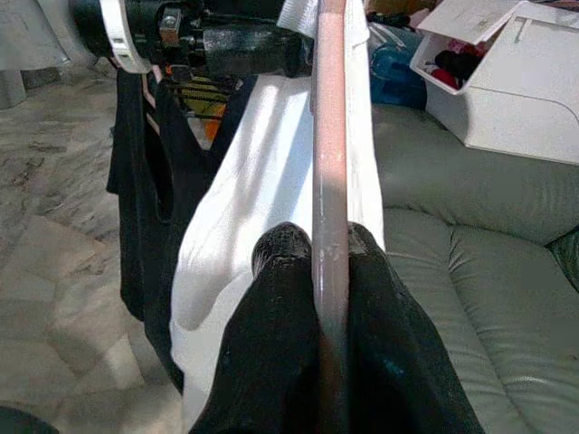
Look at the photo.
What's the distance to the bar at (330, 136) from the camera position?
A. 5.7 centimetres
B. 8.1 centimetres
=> B
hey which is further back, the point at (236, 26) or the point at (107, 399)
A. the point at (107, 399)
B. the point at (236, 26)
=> A
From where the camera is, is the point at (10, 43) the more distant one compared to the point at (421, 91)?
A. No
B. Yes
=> A
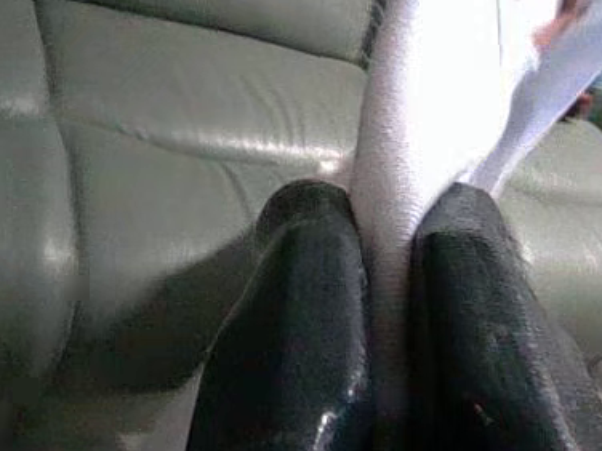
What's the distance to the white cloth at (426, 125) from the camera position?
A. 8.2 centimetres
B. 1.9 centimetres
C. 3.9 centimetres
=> A
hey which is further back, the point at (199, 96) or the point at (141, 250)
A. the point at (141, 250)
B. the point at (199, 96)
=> B
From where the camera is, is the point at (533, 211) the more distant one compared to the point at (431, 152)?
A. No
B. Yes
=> B
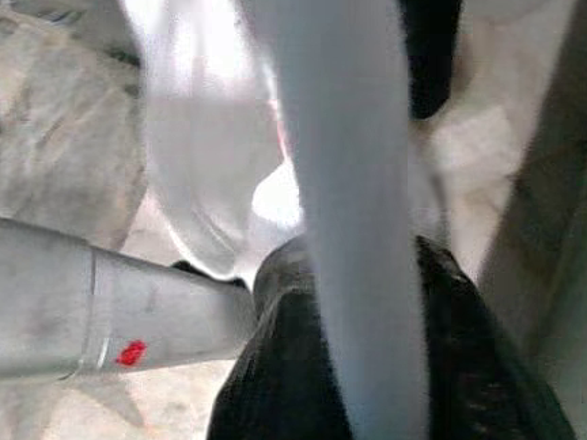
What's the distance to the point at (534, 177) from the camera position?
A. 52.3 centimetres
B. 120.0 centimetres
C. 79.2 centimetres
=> C
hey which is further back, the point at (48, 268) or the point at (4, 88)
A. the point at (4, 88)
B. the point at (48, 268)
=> A
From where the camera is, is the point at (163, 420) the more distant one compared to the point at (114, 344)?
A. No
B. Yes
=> B
